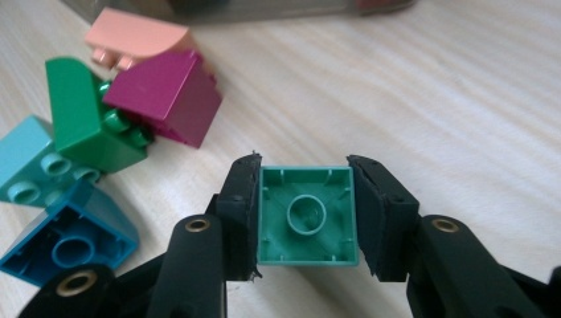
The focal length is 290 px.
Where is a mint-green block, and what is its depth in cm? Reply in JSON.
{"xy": [306, 194], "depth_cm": 9.7}
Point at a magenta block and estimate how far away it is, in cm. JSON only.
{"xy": [164, 92], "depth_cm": 11.2}
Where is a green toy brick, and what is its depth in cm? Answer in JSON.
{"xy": [98, 138], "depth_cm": 11.3}
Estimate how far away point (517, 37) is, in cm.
13.2
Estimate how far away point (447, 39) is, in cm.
13.6
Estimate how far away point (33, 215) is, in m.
0.138
